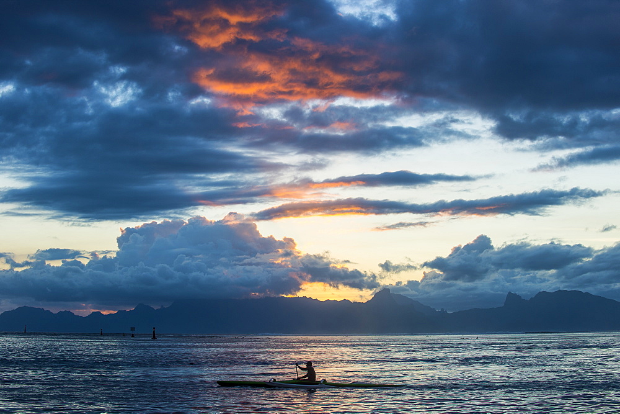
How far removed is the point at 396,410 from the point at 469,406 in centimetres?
652

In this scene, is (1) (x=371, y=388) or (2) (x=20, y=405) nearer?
(2) (x=20, y=405)

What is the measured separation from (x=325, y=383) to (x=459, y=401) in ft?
48.9

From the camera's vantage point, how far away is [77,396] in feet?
160

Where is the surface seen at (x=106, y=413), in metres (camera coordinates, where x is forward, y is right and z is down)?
(39.59, -14.86, 15.02)

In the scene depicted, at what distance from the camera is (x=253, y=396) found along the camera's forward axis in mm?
48375

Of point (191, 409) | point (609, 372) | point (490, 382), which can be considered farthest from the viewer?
point (609, 372)

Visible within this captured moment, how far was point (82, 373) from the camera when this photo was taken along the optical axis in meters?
70.8

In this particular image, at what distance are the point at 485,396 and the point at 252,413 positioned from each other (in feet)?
74.2

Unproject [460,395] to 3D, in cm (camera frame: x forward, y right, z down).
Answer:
(4978, 1379, 1729)

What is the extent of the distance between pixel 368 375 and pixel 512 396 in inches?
860

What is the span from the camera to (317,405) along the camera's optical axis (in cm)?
4359

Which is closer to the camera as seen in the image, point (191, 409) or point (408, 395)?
point (191, 409)

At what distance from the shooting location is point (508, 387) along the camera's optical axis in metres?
56.2

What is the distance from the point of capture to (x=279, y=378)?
214 ft

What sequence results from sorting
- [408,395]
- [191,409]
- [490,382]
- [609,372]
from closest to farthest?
[191,409] → [408,395] → [490,382] → [609,372]

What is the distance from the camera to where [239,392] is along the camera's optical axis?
5109 centimetres

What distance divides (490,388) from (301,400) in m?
21.2

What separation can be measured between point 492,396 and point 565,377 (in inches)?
944

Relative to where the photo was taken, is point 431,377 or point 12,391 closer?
point 12,391

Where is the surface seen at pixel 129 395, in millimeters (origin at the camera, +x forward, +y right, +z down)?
(49844, -16599, 17253)

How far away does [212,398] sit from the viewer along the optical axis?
46969 mm

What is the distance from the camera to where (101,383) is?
5981 cm
